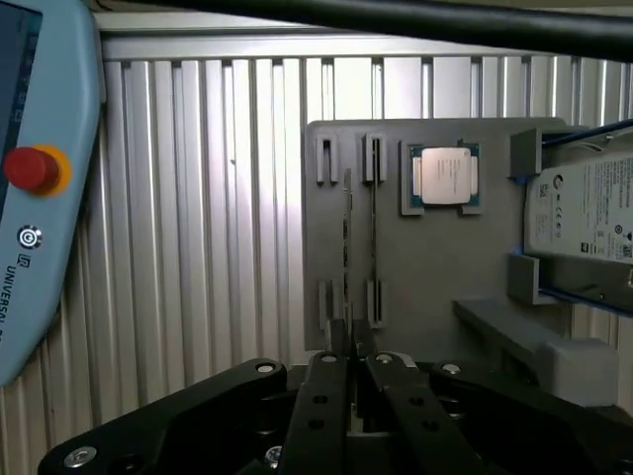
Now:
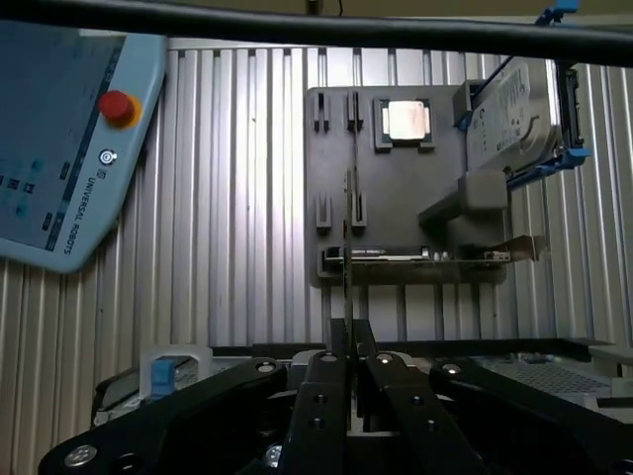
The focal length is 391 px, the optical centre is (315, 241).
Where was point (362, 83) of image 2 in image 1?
[384, 112]
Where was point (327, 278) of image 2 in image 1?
hidden
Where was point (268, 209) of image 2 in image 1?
[256, 289]
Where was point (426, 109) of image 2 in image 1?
[474, 159]
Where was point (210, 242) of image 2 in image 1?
[182, 332]
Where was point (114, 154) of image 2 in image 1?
[38, 233]
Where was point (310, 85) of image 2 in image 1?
[310, 114]
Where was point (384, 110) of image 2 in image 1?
[415, 160]
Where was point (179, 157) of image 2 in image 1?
[134, 217]
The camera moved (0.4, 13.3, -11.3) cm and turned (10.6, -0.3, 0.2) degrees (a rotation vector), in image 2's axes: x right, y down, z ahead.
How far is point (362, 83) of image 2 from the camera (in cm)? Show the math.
Same point in image 1: (384, 112)
Lens distortion: small
Corrected for the turn = (384, 112) rotated by (-10.6, 0.3, -0.2) degrees = (383, 188)
Shift in y = 188 - 83 = 105 px
Pixels from centre = 188 - 241 = -53 px
Depth = (focal length * move down - pixels from centre * move ahead) / shift = (391 * 13.3 - (-53) * (-11.3)) / 105 = (5200.3 - 598.9) / 105 = 4601.4 / 105 = 43.8 cm
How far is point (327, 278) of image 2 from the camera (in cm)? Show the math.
Same point in image 1: hidden, so can't triangulate
Estimated depth: about 40.3 cm
